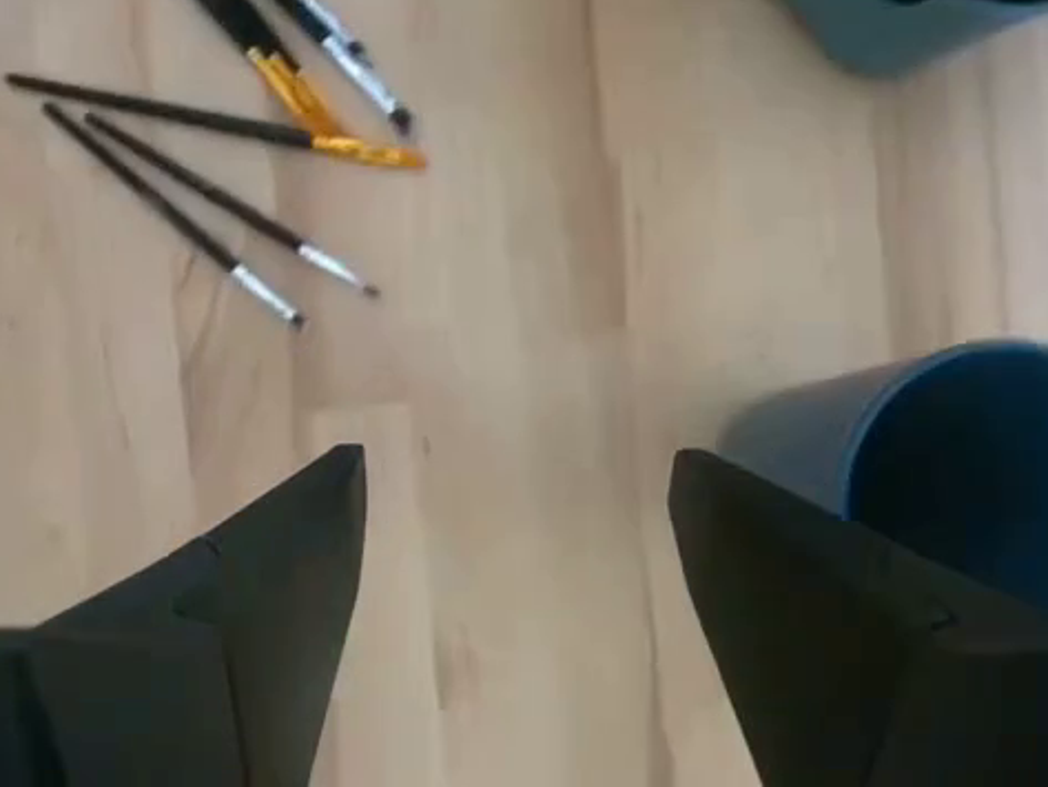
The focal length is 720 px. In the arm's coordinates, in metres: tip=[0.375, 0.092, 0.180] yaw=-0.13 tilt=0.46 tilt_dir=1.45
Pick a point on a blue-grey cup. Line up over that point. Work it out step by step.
Blue-grey cup: pixel (991, 488)
Where the gripper would land: (491, 485)
Gap right in the image ≈ 0.150 m
Gap up in the image ≈ 0.001 m
Image right, in the arm's axes = (cos(yaw), sin(yaw)) = (cos(-0.13), sin(-0.13)) = (0.992, -0.130)
Image up, in the arm's axes = (-sin(yaw), cos(yaw)) = (0.130, 0.992)
Move = gap right × image right + gap up × image up = 0.150 × (0.992, -0.130) + 0.001 × (0.130, 0.992) = (0.149, -0.019) m
Target = tip + move = (0.375, 0.092) + (0.149, -0.019) = (0.524, 0.073) m
Length of the move = √(0.149² + (-0.019)²) = 0.150 m
Already lined up (within 0.02 m)? 0.150 ≥ 0.02, so no
